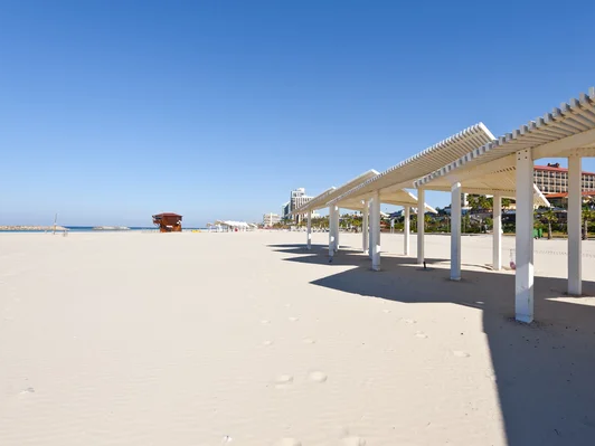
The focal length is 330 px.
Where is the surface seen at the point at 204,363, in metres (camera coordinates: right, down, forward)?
(-1.13, 1.72, 4.07)

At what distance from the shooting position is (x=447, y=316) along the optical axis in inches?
234

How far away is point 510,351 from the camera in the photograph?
4267 mm

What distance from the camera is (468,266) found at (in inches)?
515

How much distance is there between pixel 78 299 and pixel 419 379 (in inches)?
292

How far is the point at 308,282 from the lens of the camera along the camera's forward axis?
956 centimetres

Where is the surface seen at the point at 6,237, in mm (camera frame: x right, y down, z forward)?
(-30016, 1518, 35288)

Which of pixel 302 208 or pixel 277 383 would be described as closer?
pixel 277 383

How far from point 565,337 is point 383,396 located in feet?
11.5

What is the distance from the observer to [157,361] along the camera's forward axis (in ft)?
13.6

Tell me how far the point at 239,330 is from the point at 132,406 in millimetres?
2265

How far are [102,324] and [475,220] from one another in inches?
2172

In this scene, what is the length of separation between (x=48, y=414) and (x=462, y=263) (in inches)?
577

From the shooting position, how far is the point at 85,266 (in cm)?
1314

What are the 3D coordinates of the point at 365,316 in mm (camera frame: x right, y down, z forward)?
(1245, 1722, 5980)

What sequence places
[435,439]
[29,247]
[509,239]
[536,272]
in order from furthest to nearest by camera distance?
[509,239], [29,247], [536,272], [435,439]

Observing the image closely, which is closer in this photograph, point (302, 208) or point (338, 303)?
point (338, 303)

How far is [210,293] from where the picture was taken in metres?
8.15

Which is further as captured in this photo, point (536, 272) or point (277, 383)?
point (536, 272)

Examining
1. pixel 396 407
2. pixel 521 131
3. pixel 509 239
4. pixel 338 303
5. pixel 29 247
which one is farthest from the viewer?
pixel 509 239

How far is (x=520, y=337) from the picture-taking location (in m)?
4.79

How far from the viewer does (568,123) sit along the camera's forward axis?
459 centimetres

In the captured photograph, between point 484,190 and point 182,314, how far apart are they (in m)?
12.1
